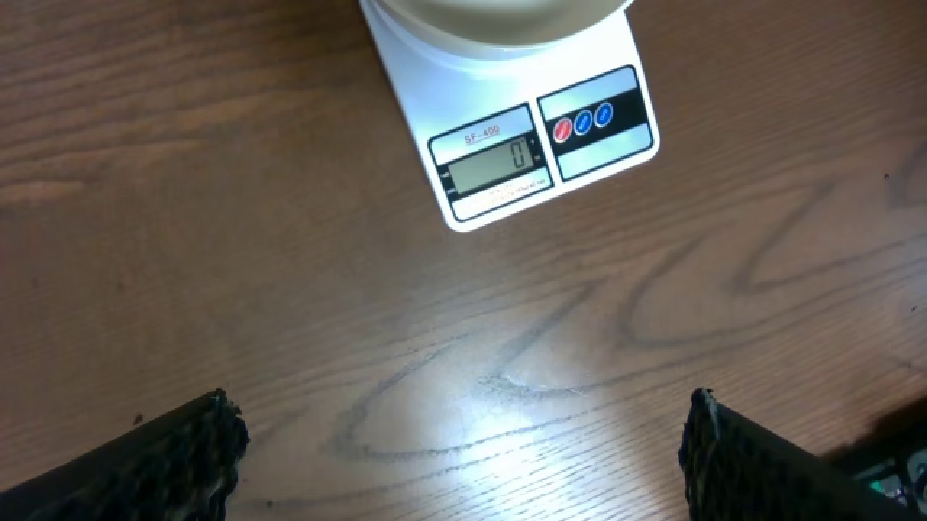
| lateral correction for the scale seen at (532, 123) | Right. |
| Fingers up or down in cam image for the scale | Up. |
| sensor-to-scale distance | 11.5 inches. |
